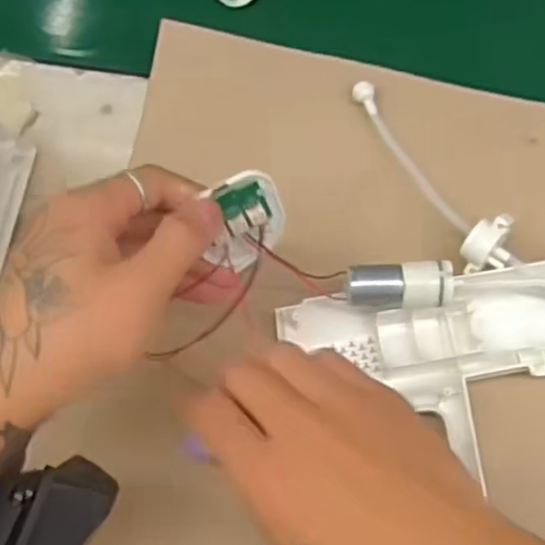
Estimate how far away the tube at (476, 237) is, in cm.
44.3
